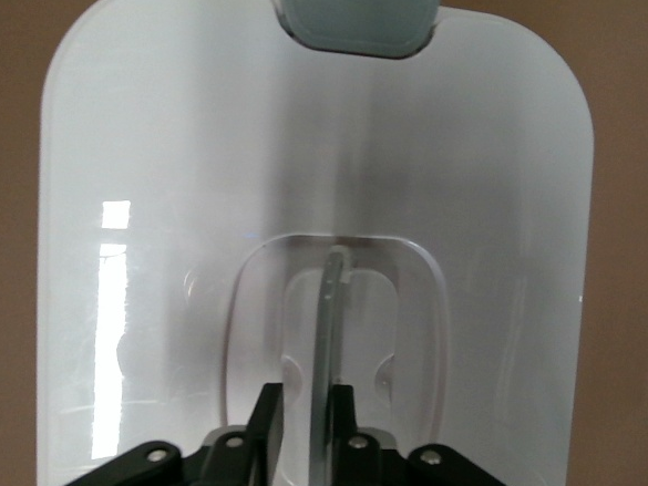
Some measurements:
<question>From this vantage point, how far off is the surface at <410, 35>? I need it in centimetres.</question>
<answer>Close to 18.6 centimetres.</answer>
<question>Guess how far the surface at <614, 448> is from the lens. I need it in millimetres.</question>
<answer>The surface at <614, 448> sits about 380 millimetres away.</answer>
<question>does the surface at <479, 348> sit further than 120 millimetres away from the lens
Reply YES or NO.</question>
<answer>YES</answer>
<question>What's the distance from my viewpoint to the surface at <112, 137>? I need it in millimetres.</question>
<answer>Roughly 170 millimetres.</answer>
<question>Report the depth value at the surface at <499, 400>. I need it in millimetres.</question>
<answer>It's 201 millimetres away.</answer>
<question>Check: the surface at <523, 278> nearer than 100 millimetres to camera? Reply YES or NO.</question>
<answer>NO</answer>
